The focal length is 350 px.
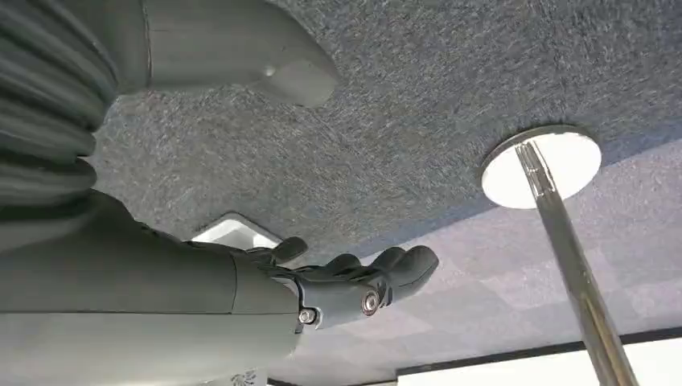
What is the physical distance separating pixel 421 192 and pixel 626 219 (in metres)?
0.678

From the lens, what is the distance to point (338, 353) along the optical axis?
2262 millimetres

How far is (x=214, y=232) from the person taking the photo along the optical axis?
1218 millimetres

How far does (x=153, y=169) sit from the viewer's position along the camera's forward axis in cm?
102.6

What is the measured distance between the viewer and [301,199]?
110.0 cm

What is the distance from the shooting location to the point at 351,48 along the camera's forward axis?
2.365ft

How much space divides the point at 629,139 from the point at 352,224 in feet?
2.599

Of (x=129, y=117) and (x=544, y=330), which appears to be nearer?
(x=129, y=117)

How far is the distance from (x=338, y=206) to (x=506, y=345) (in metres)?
1.567

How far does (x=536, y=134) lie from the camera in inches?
33.15

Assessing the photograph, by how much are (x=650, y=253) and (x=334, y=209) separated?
1.144 metres

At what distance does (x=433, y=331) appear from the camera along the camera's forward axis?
187.8cm

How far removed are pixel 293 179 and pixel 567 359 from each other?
1.856m

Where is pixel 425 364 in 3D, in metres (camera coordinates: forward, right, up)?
(2.317, 0.557, -1.134)

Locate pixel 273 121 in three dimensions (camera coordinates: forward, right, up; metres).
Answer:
(0.870, -0.172, 0.186)

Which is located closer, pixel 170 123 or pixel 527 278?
pixel 170 123

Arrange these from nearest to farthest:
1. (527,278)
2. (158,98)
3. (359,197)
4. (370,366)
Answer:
1. (158,98)
2. (359,197)
3. (527,278)
4. (370,366)

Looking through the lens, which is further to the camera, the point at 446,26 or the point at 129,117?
the point at 129,117

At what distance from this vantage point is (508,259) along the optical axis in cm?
130.3

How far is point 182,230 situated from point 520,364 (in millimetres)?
1936

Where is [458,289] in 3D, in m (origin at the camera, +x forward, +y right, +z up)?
(1.492, 0.499, -0.403)

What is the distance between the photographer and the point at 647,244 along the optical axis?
47.09 inches

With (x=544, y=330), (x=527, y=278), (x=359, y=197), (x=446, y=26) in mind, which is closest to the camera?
(x=446, y=26)
